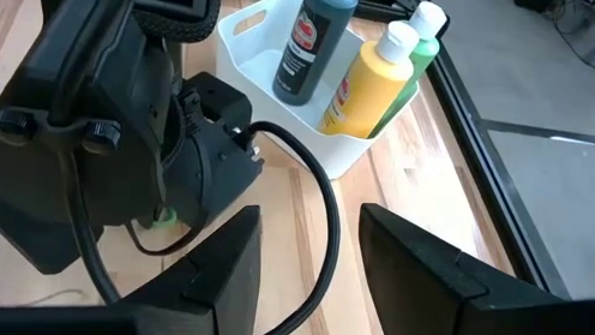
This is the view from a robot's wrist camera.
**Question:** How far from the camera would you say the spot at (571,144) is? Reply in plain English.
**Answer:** Measured from the camera, the spot at (571,144) is 228 centimetres away.

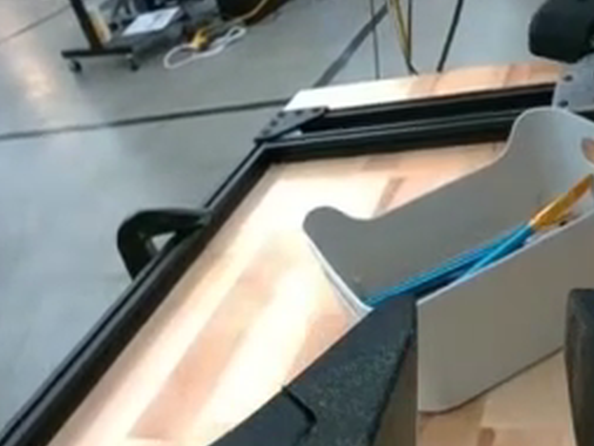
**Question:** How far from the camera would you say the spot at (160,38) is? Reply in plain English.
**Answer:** Measured from the camera, the spot at (160,38) is 530 centimetres away.

